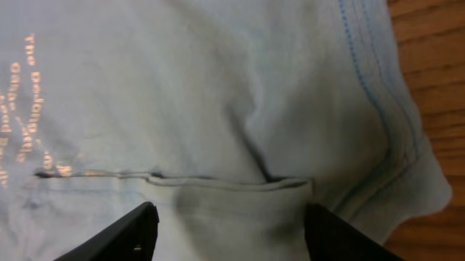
Operator: am I lined up on the cloth near (221,109) to within 1.7 cm
Robot: No.
Operator: how far forward must the claw go to be level with the cloth near (221,109)
Robot: 4.2 cm.
